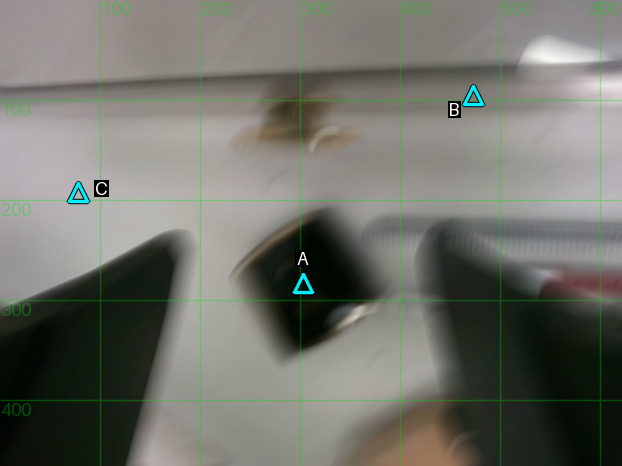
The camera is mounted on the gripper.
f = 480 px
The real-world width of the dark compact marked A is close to 7cm.
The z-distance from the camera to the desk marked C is 35cm.
